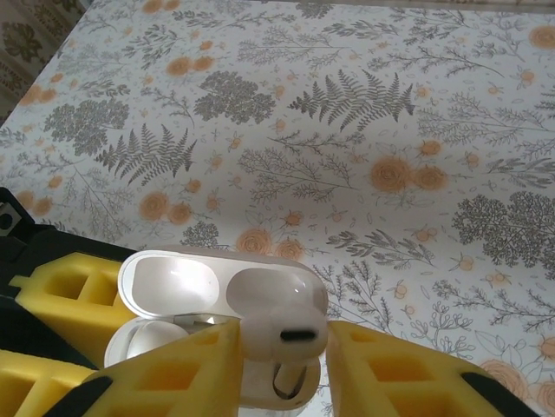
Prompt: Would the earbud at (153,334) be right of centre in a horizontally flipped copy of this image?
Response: yes

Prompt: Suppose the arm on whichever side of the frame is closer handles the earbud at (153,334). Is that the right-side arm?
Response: no

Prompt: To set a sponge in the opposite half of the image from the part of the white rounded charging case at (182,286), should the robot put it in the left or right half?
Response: right

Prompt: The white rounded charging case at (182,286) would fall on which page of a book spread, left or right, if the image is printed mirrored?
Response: right

